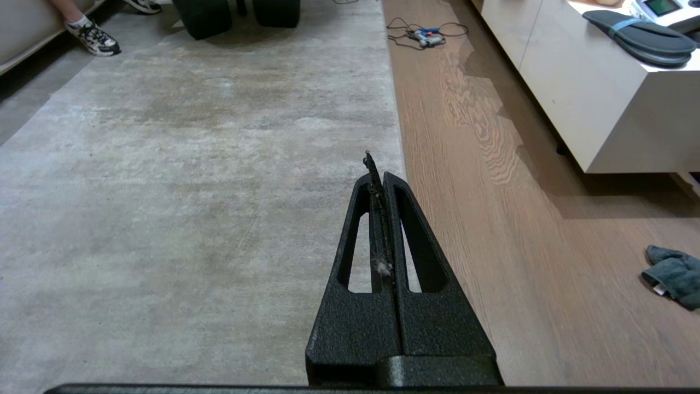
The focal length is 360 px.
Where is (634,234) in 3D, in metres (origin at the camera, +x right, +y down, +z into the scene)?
(0.778, 0.085, 0.964)

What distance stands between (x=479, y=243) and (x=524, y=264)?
0.119 m

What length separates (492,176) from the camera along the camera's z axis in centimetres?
112.8

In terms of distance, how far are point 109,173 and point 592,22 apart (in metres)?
1.468

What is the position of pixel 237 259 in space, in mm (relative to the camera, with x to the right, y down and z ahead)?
(-294, 145, 926)

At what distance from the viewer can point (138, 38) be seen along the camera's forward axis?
1857 mm

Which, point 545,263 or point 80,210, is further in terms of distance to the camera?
point 80,210

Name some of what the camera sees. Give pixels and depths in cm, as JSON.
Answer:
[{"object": "cloth", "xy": [674, 273], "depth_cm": 81.8}]

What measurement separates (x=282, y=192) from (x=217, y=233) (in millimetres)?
223

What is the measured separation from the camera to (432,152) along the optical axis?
47.58 inches

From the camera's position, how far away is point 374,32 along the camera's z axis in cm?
187.6

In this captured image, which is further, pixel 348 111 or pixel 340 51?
pixel 340 51

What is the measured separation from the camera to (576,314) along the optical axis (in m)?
0.811

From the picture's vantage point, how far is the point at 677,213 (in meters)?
1.015

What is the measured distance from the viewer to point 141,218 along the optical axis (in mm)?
1024

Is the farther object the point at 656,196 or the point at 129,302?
the point at 656,196

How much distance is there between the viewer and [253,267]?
2.981 feet

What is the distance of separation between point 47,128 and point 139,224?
70.7cm
